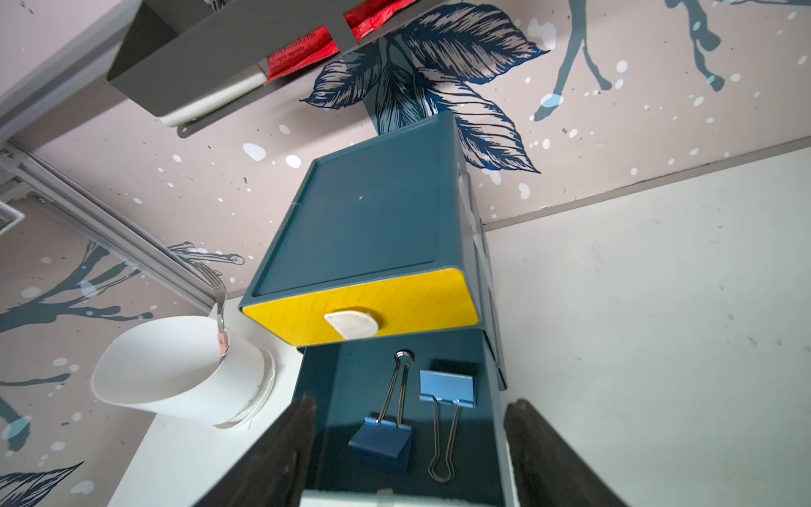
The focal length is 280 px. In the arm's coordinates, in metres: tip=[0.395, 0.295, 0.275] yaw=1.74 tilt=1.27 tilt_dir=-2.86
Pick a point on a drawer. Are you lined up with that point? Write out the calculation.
Drawer: at (344, 375)
Going straight down, the gripper lands at: (494, 495)
Error right in the picture ≈ -0.145 m
Error up in the picture ≈ 0.103 m
Picture right, in the arm's axes = (cos(yaw), sin(yaw)) = (cos(1.74), sin(1.74)) = (-0.168, 0.986)
Picture up, in the arm's axes = (-sin(yaw), cos(yaw)) = (-0.986, -0.168)
Move = error right · picture right + error up · picture up = -0.145 · (-0.168, 0.986) + 0.103 · (-0.986, -0.168) = (-0.077, -0.160) m
New position = tip + move = (0.395, 0.295) + (-0.077, -0.160) = (0.318, 0.135) m
Length of the move = √((-0.077)² + (-0.160)²) = 0.178 m
Lined up (within 0.02 m)? 0.178 ≥ 0.02, so no
